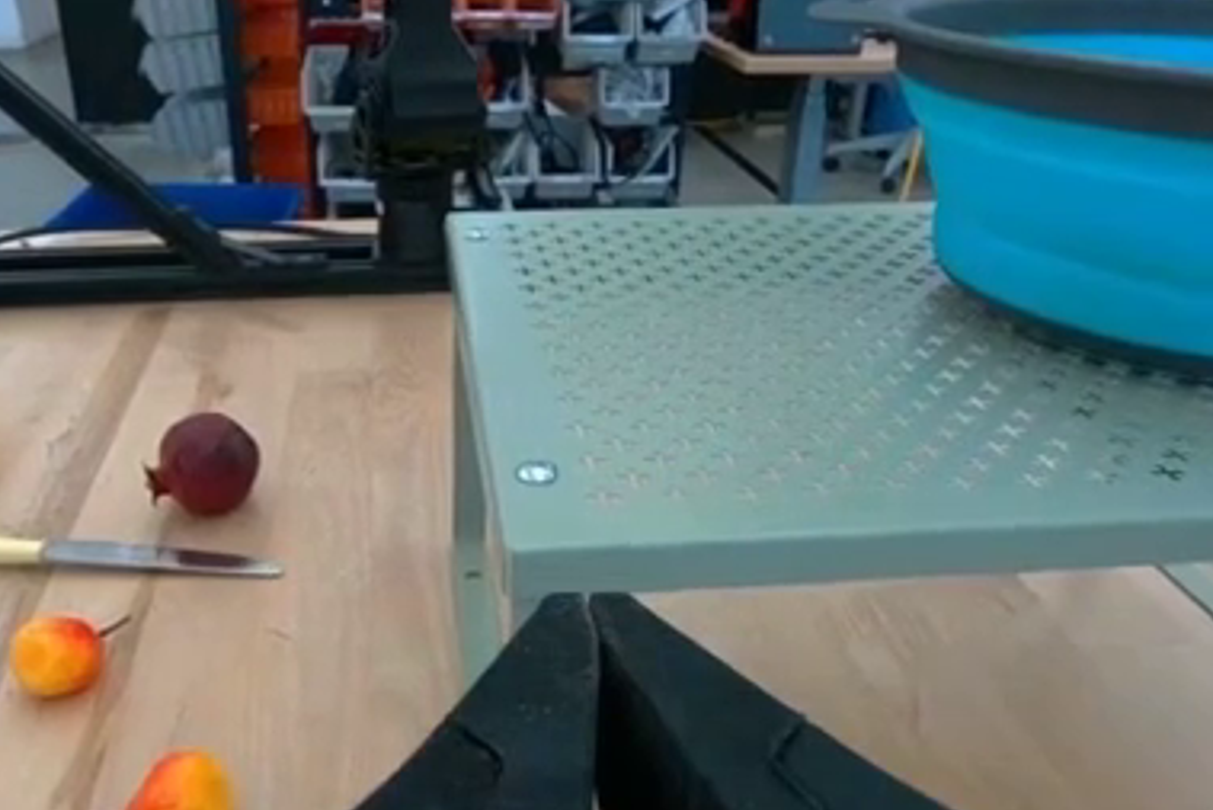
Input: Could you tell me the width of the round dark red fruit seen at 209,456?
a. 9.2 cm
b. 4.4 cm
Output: b
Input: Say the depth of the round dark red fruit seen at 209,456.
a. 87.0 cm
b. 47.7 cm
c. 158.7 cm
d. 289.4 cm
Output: b
